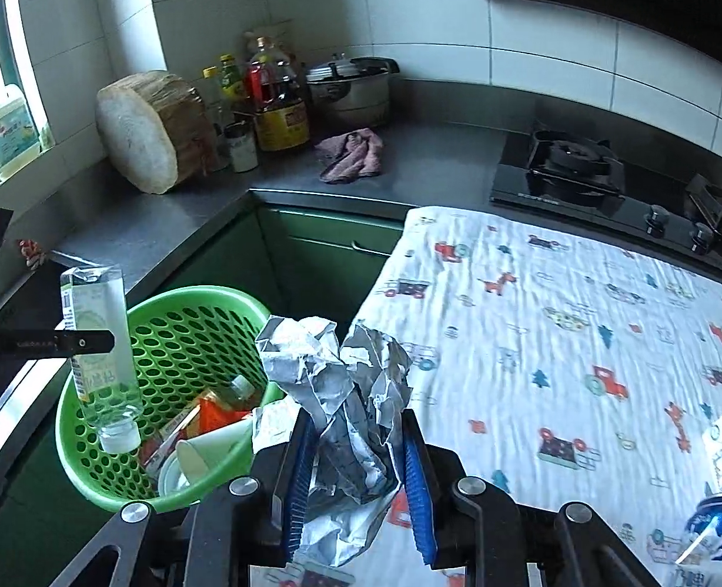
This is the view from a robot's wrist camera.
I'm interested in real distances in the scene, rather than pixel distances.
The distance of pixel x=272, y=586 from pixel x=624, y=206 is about 748 millimeters.
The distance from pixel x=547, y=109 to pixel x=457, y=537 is 991 millimeters.
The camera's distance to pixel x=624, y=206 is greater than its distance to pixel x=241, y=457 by 295 millimeters.
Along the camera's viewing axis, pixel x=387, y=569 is 181 millimeters out.
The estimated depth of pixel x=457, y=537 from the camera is 59 millimeters.
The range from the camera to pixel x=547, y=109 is 757 millimeters.
